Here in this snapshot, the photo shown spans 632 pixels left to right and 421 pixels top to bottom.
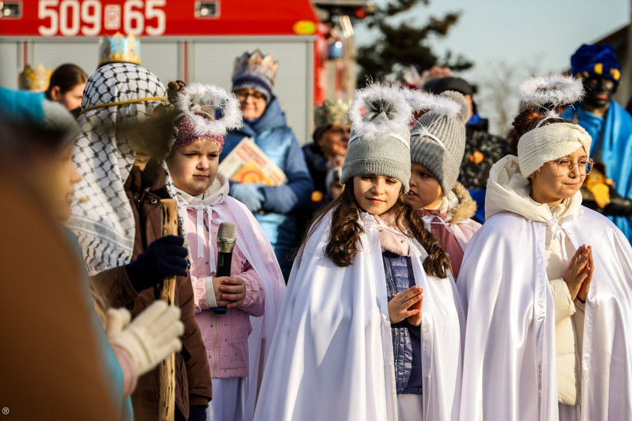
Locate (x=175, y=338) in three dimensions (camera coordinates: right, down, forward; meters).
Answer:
(-0.26, 0.23, 1.46)

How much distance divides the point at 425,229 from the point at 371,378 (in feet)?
2.91

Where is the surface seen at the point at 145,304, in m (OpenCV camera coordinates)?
(-0.48, 0.26, 2.23)

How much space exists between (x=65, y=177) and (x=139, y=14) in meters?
10.5

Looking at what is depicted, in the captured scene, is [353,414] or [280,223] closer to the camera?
[353,414]

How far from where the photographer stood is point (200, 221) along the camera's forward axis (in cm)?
432

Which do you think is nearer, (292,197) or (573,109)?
(573,109)

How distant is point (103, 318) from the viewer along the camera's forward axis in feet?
4.42

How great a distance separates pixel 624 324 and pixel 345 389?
155 centimetres

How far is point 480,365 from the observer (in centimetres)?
406

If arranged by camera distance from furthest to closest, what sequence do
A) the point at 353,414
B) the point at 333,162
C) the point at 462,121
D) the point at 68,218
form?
the point at 333,162 > the point at 462,121 > the point at 353,414 > the point at 68,218

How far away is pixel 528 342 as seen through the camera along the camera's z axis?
4110 millimetres

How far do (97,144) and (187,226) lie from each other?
2560 millimetres

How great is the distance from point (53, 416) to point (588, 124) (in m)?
5.76

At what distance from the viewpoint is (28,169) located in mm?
890

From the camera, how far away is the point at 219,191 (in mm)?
4513

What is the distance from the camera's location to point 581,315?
4.22m

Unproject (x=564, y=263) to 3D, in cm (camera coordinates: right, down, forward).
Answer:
(134, 28, 427)

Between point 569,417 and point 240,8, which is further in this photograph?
point 240,8

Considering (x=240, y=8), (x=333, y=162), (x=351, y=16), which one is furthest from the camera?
(x=351, y=16)

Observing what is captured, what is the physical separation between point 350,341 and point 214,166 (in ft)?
4.07

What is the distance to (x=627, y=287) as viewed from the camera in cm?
424

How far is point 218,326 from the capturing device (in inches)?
168
